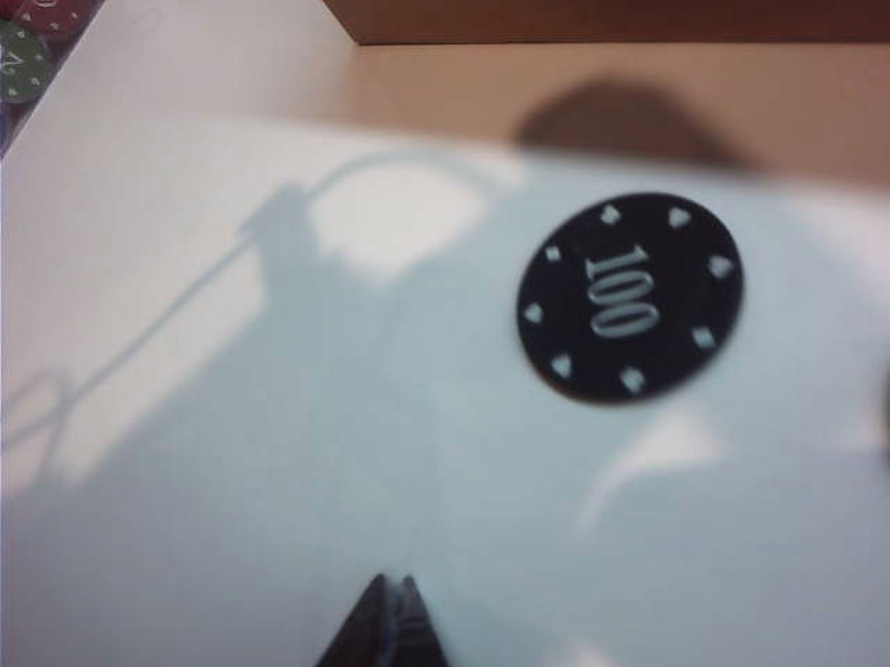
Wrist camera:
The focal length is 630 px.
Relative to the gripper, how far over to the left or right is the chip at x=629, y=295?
Right by 0.039 meters
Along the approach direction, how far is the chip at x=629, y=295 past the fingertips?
0.035 meters
